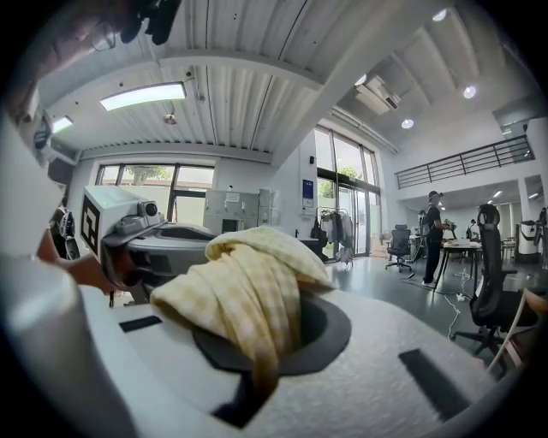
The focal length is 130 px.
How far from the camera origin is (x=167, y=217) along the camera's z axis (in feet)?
7.702

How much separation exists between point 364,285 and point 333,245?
5.972 ft

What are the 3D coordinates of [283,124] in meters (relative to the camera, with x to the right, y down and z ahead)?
(0.125, -1.487, 1.872)

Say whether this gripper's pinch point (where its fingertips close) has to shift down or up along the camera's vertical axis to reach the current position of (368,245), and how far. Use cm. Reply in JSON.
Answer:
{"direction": "down", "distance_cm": 114.7}

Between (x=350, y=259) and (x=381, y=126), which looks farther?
(x=381, y=126)

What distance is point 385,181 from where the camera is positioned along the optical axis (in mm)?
4473

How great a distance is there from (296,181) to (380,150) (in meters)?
5.114

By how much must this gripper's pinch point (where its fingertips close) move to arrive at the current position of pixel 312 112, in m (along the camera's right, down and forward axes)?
(0.456, -1.305, 1.198)

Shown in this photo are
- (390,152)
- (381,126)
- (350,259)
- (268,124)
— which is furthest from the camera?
(390,152)

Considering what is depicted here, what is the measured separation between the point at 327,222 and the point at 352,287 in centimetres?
164.2

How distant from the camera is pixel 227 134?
212.8 centimetres

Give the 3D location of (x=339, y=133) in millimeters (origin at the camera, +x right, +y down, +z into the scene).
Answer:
(2418, -3120, 4158)

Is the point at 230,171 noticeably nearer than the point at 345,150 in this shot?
Yes

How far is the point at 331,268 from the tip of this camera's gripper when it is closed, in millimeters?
3560

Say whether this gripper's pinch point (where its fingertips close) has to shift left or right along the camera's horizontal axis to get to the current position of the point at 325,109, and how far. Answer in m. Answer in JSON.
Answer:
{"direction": "right", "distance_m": 0.594}

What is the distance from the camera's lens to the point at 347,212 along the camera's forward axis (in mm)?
3406

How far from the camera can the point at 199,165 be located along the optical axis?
2.681 meters

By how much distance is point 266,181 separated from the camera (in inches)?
111.99

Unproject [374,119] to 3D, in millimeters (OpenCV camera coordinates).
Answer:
(3947, -3826, 3696)

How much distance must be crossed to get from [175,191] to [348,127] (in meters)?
5.898

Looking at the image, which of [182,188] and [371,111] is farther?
[371,111]

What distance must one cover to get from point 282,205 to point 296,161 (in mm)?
1239

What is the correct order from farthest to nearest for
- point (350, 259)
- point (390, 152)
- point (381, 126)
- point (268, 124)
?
point (390, 152) > point (381, 126) > point (350, 259) > point (268, 124)

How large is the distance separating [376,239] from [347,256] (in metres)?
2.037

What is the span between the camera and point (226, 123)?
6.005ft

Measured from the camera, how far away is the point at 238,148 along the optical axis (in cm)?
259.8

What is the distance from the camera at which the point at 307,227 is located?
307.5 cm
